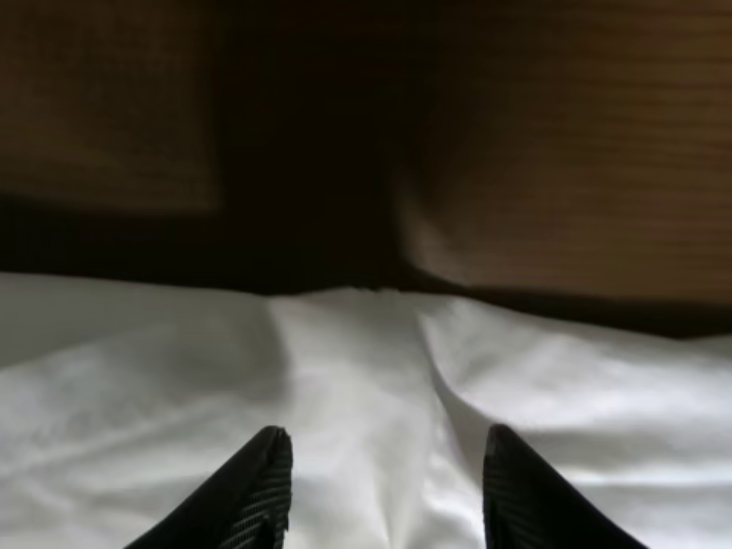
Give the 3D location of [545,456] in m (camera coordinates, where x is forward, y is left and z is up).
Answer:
(0.140, -0.051, -0.052)

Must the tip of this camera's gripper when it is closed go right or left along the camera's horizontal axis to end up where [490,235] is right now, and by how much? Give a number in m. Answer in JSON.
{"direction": "right", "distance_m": 0.031}

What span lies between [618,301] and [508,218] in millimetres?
43

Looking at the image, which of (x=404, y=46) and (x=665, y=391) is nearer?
(x=404, y=46)

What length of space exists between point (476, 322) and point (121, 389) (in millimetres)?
97

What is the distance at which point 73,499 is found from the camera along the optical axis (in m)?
0.141

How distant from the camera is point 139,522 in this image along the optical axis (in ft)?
0.472

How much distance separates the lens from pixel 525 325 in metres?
0.135

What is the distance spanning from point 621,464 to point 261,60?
0.146m

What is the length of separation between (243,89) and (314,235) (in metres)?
0.038

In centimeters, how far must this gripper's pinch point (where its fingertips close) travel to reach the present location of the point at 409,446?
4.7

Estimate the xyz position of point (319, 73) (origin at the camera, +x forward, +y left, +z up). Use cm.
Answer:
(11.3, 1.1, 4.6)

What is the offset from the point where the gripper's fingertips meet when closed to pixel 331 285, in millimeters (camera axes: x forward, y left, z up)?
(36, 10, 31)

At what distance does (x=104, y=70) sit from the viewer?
109 millimetres

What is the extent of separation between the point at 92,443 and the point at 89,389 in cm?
1.6

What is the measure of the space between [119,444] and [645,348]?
0.148 meters

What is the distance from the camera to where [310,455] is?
5.50 inches

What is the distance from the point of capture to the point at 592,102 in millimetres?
120

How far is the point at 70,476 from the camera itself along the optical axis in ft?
0.454

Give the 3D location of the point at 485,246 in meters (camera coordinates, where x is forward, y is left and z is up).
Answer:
(0.131, -0.032, 0.007)

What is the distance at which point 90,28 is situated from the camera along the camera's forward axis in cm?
10.6

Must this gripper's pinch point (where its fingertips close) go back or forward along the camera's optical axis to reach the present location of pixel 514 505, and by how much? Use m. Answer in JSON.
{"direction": "back", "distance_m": 0.023}

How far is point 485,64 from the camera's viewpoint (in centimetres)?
11.5

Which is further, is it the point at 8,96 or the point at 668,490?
the point at 668,490

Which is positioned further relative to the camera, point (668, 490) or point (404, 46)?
point (668, 490)
